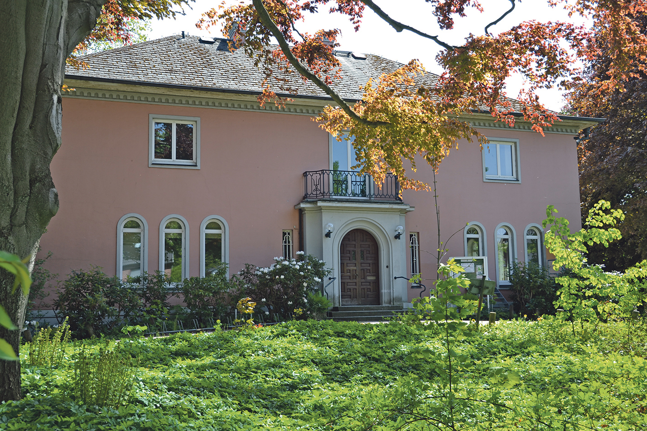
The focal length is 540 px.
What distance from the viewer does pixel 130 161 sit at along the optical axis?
14.5m

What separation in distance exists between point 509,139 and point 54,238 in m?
14.1

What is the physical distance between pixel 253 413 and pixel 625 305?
227 inches

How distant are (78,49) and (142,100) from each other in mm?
3176

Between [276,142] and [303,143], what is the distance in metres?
0.84

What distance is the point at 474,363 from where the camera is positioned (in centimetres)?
705

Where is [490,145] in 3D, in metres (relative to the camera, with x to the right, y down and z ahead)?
(5.55, -2.34, 17.94)

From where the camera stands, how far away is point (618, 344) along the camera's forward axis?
736cm

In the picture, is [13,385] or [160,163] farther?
[160,163]

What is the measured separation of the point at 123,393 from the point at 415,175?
43.8ft

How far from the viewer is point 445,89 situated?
27.8ft

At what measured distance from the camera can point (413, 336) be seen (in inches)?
356

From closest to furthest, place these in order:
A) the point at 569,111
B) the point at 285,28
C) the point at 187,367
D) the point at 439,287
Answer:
the point at 439,287
the point at 187,367
the point at 285,28
the point at 569,111

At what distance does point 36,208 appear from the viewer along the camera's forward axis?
172 inches

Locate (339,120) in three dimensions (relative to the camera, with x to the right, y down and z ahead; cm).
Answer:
(30, -177, 998)

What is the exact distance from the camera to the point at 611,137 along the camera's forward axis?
2323 centimetres

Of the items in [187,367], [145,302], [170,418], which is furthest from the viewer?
[145,302]

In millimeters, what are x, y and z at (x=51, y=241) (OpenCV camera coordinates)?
(-6873, 657, 13609)

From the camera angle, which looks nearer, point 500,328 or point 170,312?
point 500,328

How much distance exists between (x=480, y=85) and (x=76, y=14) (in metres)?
5.90

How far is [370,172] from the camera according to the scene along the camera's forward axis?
10031mm

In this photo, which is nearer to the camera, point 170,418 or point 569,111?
point 170,418

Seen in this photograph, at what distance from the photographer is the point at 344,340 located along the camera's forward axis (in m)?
8.57
